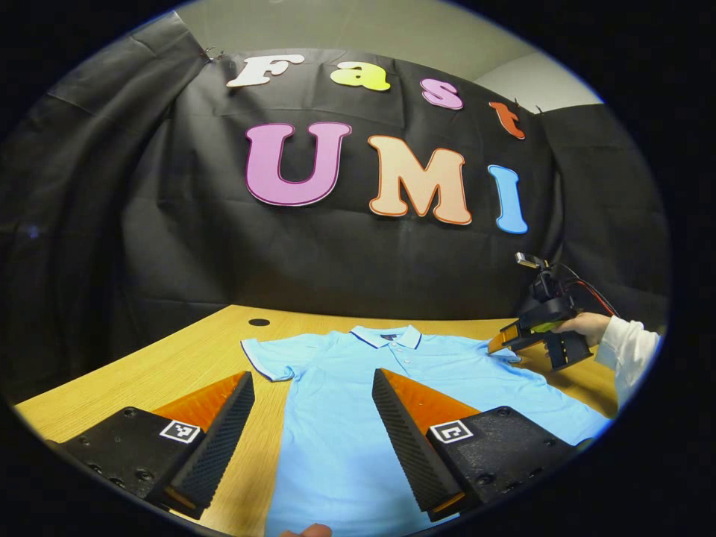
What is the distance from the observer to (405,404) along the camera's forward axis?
0.101m

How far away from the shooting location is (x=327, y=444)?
0.168 meters

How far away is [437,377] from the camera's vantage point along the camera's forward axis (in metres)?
0.331

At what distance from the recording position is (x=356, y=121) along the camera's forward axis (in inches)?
24.90

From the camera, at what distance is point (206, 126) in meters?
0.549

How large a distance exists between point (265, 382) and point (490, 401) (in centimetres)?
31.5

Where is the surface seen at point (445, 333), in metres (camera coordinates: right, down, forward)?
(0.243, 0.193, 0.597)

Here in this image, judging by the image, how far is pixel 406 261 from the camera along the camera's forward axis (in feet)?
2.243

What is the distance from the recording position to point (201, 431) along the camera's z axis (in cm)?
5.4

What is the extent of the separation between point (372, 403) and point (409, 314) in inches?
18.56

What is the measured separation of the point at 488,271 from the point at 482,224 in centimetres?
17.8

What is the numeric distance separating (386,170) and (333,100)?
1.152ft

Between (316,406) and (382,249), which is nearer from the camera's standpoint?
(316,406)

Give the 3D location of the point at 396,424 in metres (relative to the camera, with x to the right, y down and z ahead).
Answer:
(0.023, 0.084, 0.091)

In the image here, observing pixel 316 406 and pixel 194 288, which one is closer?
pixel 316 406

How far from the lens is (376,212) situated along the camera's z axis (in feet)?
2.161

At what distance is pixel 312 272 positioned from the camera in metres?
0.652

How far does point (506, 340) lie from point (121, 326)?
1044mm

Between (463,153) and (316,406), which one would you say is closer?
(316,406)

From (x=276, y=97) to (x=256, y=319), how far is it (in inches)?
32.41

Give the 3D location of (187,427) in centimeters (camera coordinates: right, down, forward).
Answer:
(-6.0, 6.9, 5.3)
